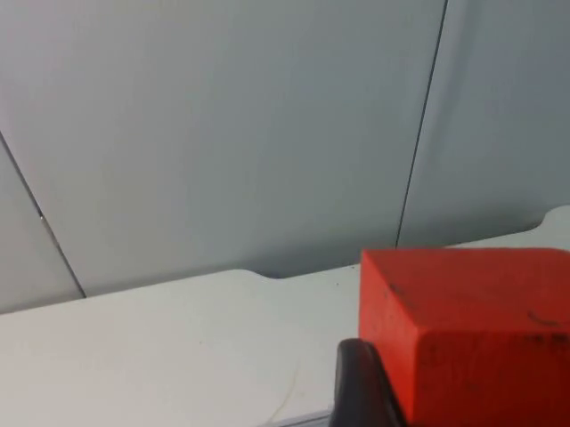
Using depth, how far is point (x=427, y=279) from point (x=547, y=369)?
Roughly 1.2 in in a straight line.

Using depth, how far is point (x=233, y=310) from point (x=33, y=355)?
Roughly 9.0 in in a straight line.

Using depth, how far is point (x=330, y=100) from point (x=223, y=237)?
Roughly 8.7 in in a straight line.

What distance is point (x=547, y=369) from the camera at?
I'd estimate 3.2 in.

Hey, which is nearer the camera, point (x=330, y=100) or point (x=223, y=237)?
Point (x=330, y=100) is the nearer one.

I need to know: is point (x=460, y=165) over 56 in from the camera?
No.

